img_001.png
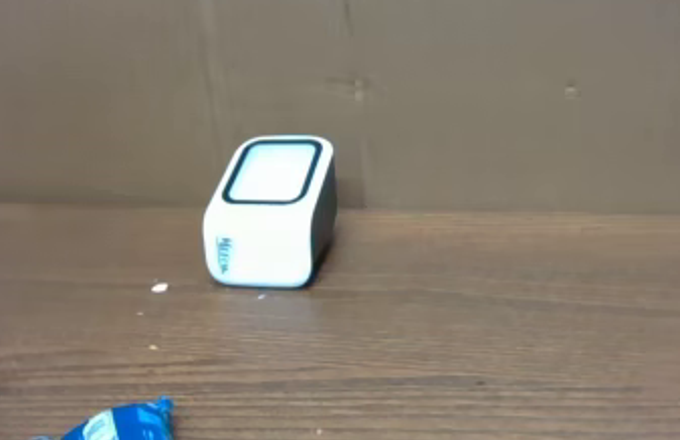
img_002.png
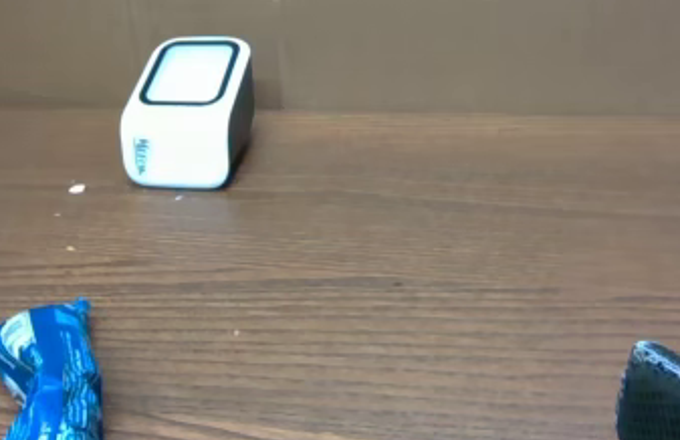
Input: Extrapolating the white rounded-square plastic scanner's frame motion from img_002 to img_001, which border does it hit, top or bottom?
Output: Bottom.
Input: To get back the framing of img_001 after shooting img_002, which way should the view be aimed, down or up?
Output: Up.
